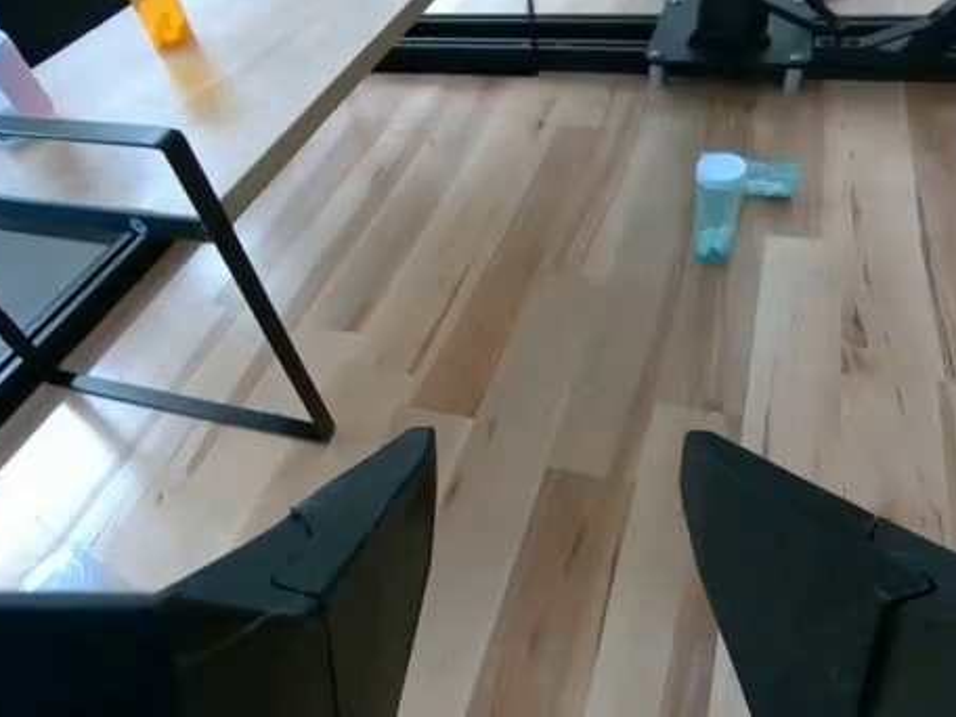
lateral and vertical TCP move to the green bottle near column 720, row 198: right by 4.2 inches; up by 0.1 inches
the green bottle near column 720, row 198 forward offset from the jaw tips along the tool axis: 11.4 inches
